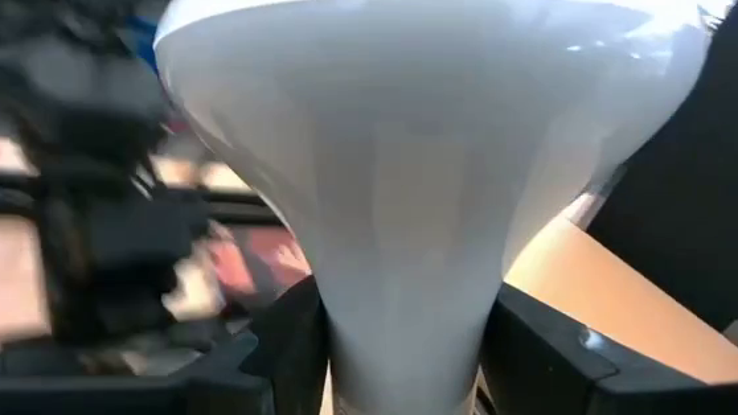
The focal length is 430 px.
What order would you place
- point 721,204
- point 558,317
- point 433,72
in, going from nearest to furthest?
point 433,72 → point 558,317 → point 721,204

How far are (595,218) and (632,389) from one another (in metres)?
1.27

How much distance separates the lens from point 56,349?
0.19 metres

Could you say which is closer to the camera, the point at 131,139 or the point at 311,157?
the point at 311,157

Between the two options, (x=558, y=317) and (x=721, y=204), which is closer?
(x=558, y=317)

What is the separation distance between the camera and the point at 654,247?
1056 mm

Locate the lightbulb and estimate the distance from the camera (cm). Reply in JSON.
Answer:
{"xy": [425, 132], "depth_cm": 5.9}

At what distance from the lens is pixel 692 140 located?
1011mm

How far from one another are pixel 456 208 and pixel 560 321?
0.03 meters

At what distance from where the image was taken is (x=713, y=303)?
0.95m

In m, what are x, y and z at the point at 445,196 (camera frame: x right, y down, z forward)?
(0.011, -0.002, 0.065)

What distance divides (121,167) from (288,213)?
18.5 cm

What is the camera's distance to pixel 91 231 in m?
0.20

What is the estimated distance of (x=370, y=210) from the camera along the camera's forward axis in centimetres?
6.8

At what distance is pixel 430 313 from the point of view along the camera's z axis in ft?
0.26

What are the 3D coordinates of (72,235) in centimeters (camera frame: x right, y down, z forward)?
(-14.2, 1.4, 19.9)

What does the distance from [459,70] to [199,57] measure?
0.120 feet

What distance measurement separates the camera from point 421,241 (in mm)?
70
